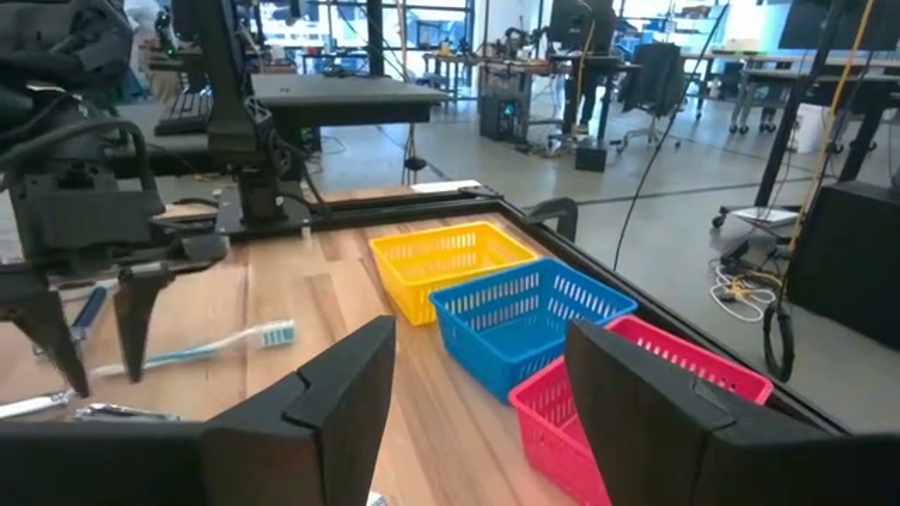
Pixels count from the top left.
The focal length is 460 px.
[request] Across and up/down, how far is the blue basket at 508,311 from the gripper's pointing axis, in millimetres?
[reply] Go 51 millimetres right and 159 millimetres down.
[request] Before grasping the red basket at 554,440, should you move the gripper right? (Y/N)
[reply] Y
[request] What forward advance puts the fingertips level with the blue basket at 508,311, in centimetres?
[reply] 32.0 centimetres in the pointing direction.
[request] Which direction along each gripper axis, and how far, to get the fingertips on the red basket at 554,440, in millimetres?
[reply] Move 54 millimetres right, 143 millimetres down and 121 millimetres forward.
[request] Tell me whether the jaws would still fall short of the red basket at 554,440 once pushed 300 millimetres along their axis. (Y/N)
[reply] N
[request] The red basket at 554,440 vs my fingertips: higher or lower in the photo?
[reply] The red basket at 554,440 is lower in the photo.
